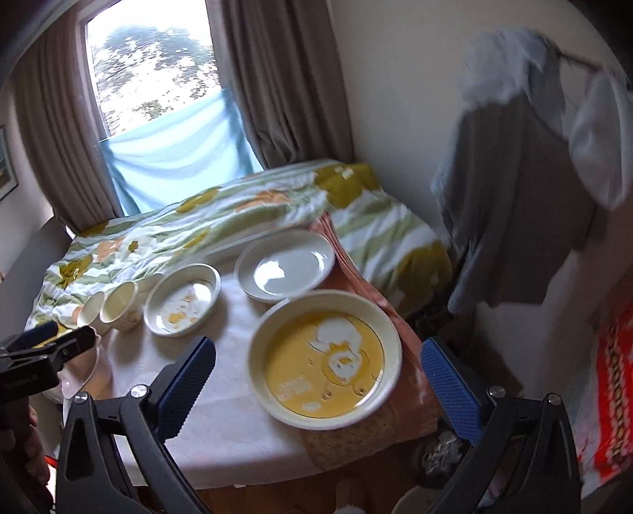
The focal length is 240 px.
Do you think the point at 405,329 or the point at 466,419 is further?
the point at 405,329

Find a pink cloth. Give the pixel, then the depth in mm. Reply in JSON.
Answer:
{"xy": [356, 431], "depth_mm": 236}

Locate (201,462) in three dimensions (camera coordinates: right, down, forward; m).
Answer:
(-0.149, 0.249, 0.213)

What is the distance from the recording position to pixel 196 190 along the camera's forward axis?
1438 mm

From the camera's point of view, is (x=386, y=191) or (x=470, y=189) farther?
(x=386, y=191)

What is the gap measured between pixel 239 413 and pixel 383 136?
3.902 ft

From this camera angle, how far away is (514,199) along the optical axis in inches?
11.15

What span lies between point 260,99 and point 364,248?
109.6 centimetres

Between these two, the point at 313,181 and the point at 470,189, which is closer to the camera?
the point at 470,189

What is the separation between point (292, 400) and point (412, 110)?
0.995 metres

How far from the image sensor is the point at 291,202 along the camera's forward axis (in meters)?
0.964

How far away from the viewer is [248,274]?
17.87 inches

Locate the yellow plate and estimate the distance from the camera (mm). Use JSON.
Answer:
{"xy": [325, 364], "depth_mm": 305}

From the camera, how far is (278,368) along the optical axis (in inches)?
12.05

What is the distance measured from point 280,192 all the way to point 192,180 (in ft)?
2.558

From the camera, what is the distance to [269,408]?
9.56 inches

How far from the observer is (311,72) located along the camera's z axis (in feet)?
3.333

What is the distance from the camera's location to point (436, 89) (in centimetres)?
56.6

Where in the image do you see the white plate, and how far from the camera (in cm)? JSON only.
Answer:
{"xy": [285, 265], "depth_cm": 46.3}

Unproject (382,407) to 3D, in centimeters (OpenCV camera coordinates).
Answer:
(7.9, 16.5, 25.1)
